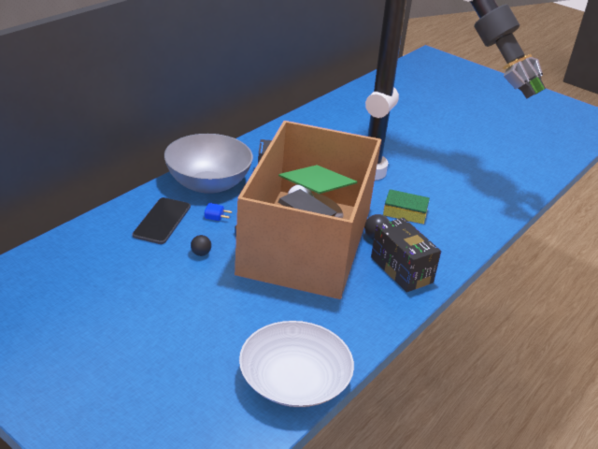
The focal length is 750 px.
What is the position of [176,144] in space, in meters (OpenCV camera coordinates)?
(-0.265, -0.172, 1.627)

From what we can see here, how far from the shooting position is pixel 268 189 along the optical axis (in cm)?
149.0

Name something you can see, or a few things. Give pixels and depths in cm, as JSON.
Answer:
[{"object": "ball", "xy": [201, 245], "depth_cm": 139.5}, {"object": "tile", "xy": [318, 179], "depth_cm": 145.4}]

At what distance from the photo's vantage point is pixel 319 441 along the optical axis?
2.18 m

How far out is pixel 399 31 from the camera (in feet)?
4.93

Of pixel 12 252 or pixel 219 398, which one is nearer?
pixel 219 398

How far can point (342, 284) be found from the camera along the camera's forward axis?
1.33 metres

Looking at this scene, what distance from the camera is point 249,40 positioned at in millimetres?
1801

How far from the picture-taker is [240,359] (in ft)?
3.81

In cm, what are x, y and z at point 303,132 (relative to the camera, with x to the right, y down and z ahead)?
(0.8, -18.6, 152.1)

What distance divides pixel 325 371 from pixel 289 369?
58 millimetres

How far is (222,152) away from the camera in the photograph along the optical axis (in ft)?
5.47

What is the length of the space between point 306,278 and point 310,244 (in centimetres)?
7.6

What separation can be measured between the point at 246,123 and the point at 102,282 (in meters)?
0.73

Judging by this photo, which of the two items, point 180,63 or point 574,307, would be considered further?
point 574,307

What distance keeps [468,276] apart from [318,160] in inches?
15.05

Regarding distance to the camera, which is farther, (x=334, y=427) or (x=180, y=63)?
(x=334, y=427)

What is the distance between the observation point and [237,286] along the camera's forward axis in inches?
53.49
